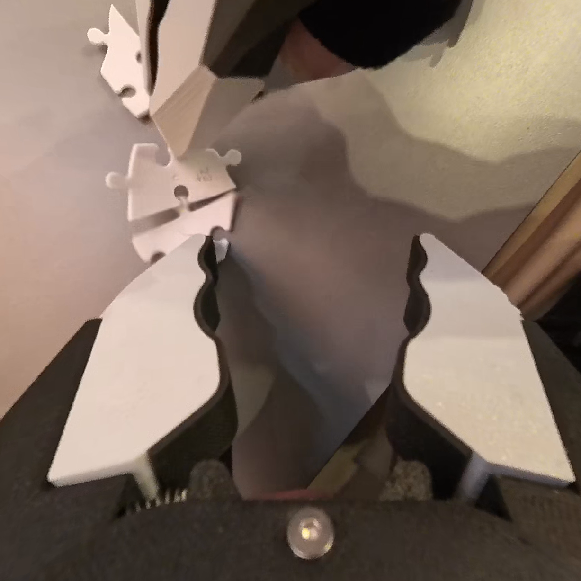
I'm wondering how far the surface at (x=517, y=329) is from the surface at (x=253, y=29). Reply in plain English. Estimated: 8.0 cm.
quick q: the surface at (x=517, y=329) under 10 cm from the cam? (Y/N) Y
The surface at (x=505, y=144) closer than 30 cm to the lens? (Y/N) Y
